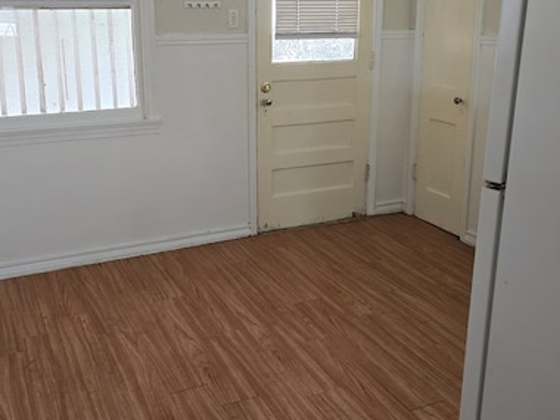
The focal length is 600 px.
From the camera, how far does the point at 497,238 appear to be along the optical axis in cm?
138

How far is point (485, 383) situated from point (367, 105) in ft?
9.99

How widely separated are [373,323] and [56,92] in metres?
2.14

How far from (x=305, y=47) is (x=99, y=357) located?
236 centimetres

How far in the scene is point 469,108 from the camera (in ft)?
12.6

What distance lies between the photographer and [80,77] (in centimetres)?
334

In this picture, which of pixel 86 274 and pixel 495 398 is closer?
pixel 495 398

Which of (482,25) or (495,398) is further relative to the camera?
(482,25)

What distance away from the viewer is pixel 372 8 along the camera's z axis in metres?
4.07

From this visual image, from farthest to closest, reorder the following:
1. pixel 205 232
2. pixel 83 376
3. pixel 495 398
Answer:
pixel 205 232
pixel 83 376
pixel 495 398

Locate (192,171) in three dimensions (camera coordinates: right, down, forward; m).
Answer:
(-0.56, -0.25, 3.80)

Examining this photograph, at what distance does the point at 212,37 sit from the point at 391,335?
6.64 feet

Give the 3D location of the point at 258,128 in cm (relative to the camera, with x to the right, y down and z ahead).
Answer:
(-14, -54, 394)

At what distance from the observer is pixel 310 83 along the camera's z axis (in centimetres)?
405

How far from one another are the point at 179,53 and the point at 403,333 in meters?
2.04

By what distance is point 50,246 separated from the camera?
351 cm

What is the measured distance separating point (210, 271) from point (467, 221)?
1.73 meters

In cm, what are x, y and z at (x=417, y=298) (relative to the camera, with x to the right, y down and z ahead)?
(74, 47, 330)

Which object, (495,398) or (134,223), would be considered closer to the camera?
(495,398)

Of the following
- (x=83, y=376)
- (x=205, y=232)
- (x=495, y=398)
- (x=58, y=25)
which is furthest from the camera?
(x=205, y=232)

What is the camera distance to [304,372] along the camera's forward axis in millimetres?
2640

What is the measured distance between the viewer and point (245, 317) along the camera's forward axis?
307 cm

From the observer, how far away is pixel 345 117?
4.24 m
